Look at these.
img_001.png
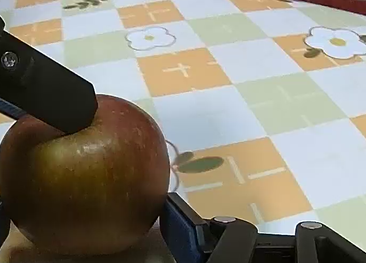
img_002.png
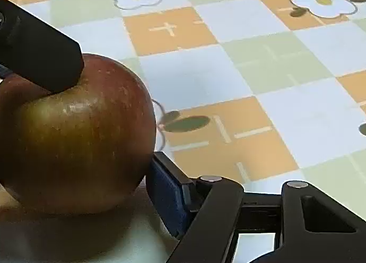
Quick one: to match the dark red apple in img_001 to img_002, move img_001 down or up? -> up
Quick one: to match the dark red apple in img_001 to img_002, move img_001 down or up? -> up
